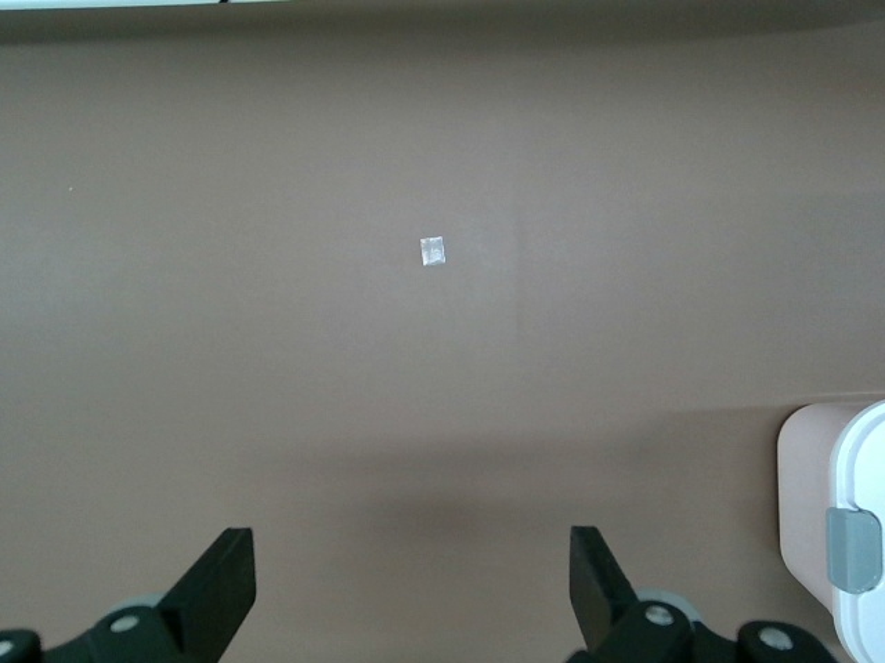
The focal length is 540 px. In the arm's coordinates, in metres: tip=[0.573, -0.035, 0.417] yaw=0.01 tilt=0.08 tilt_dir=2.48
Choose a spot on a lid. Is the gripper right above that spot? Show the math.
Lid: pixel (855, 517)
Where the gripper would land: (461, 379)
Gap right in the image ~ 0.314 m
Gap up in the image ~ -0.097 m
Image right, in the arm's axes = (cos(yaw), sin(yaw)) = (cos(0.01), sin(0.01)) = (1.000, 0.010)
Image up, in the arm's axes = (-sin(yaw), cos(yaw)) = (-0.010, 1.000)
Move = gap right * image right + gap up * image up = 0.314 * (1.000, 0.010) + (-0.097) * (-0.010, 1.000) = (0.315, -0.094) m
Goal = tip + move = (0.573, -0.035) + (0.315, -0.094) = (0.888, -0.129) m
Distance to move = sqrt(0.315**2 + (-0.094)**2) = 0.329 m
Lined up (within 0.02 m)? 0.329 >= 0.02, so no
